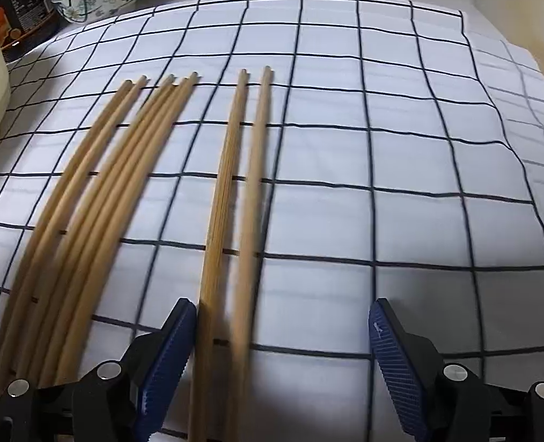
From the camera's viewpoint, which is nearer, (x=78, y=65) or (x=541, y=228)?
(x=541, y=228)

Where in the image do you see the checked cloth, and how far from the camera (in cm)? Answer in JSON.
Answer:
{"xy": [416, 163], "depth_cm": 15.7}

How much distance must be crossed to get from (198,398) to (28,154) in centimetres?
20.3

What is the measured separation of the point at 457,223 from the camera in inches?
5.42

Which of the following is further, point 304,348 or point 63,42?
point 63,42

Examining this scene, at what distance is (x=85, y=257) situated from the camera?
138 mm

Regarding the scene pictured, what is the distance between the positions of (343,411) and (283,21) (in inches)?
10.32

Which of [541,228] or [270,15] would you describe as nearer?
[541,228]

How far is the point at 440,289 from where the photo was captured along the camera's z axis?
0.404ft

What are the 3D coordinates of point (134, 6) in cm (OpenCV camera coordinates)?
(-16.7, -26.0, 31.3)

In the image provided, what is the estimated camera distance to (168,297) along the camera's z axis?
0.129 metres

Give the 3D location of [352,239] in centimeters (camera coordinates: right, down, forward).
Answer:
(3.4, 0.8, 13.9)

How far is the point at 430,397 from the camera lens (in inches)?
2.53

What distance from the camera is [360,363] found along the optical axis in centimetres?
11.1

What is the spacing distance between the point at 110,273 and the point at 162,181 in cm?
5.4

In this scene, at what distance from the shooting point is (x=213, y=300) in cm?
12.7

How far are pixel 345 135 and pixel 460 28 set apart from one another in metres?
0.177

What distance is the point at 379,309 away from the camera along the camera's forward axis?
0.354ft
